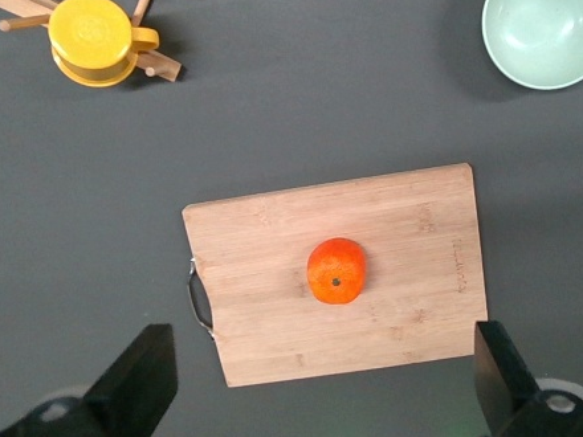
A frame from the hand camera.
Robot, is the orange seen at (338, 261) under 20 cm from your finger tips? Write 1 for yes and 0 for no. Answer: 0
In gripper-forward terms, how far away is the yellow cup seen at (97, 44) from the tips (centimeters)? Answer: Only counting the approach direction, the yellow cup seen at (97, 44) is forward of the fingertip plane by 29.8 cm.
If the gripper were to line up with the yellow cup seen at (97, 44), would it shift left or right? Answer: Aligning the TCP with the yellow cup seen at (97, 44) requires a shift to the left.
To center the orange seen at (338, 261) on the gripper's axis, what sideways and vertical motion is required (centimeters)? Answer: Aligning the claw with the orange seen at (338, 261) in the gripper frame takes 1.2 cm to the left and 7.6 cm down.
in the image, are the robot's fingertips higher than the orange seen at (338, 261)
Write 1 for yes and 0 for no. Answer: 0.
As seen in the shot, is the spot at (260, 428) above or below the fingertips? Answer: In the shot, the spot at (260, 428) is below the fingertips.
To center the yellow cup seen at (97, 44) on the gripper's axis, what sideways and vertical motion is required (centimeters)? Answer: In the end effector's frame, pointing the fingers straight at the yellow cup seen at (97, 44) calls for a shift of 22.0 cm to the left and 14.0 cm up.
